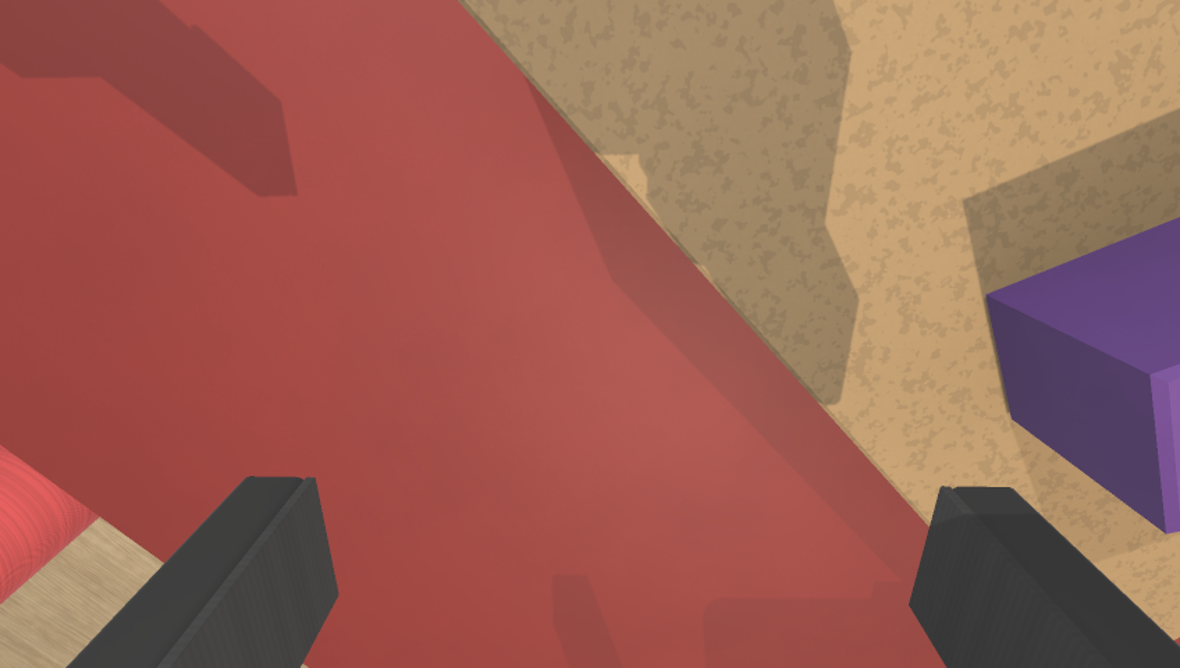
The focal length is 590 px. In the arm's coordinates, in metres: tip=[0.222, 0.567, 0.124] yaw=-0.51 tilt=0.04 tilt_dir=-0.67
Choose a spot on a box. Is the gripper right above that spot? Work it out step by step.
Box: at (889, 201)
Going straight down, the gripper lands at: (598, 303)
Gap right in the image: about 0.047 m
Gap up in the image: about 0.043 m
Image right, in the arm's axes = (cos(yaw), sin(yaw)) = (cos(-0.51), sin(-0.51)) = (0.873, -0.488)
Image up, in the arm's axes = (-sin(yaw), cos(yaw)) = (0.488, 0.873)
Move = gap right * image right + gap up * image up = 0.047 * (0.873, -0.488) + 0.043 * (0.488, 0.873) = (0.062, 0.015) m
New position = tip + move = (0.222, 0.567) + (0.062, 0.015) = (0.284, 0.582) m
Length of the move = sqrt(0.062^2 + 0.015^2) = 0.064 m
Lined up (within 0.02 m)? 0.064 >= 0.02, so no
